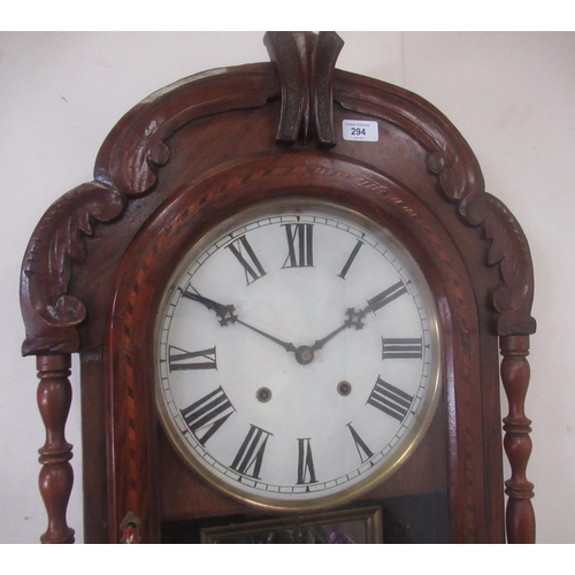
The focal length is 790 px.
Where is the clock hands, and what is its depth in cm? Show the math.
Location: (288, 346)
Edges: (182, 296), (405, 291)
Span in pixels = sqrt((405 - 182)^2 + (296 - 291)^2) = 223 px
True span: about 19.0 cm
Distance = focal length * true span / span in pixels = 790 * 19.0 / 223 = 67.3 cm
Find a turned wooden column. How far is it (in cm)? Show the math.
Location: (516, 437)
Edges: (514, 336), (521, 541)
Span in pixels = sqrt((521 - 514)^2 + (541 - 336)^2) = 205 px
True span: about 17.5 cm
Distance = focal length * true span / span in pixels = 790 * 17.5 / 205 = 67.4 cm
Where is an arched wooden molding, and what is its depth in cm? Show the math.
Location: (300, 129)
Edges: (24, 257), (493, 198)
Span in pixels = sqrt((493 - 24)^2 + (257 - 198)^2) = 473 px
True span: about 39.7 cm
Distance = focal length * true span / span in pixels = 790 * 39.7 / 473 = 66.3 cm
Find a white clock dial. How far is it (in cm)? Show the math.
Location: (297, 355)
Edges: (278, 507), (315, 201)
Span in pixels = sqrt((315 - 278)^2 + (507 - 201)^2) = 308 px
True span: about 26.2 cm
Distance = focal length * true span / span in pixels = 790 * 26.2 / 308 = 67.2 cm
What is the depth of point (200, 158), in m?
0.665
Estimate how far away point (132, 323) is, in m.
0.637
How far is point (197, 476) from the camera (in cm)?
65.6
